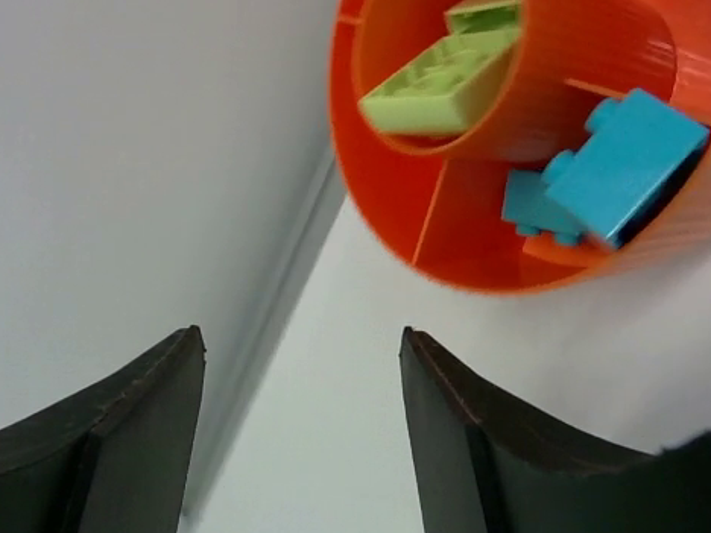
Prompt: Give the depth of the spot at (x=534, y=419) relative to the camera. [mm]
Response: around 88 mm

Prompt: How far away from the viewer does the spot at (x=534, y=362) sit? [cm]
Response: around 28.8 cm

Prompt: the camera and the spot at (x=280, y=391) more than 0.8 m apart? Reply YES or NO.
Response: NO

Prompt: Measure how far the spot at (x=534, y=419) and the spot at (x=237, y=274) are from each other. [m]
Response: around 0.389 m

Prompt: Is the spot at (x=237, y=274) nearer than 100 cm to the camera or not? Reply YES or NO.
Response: YES

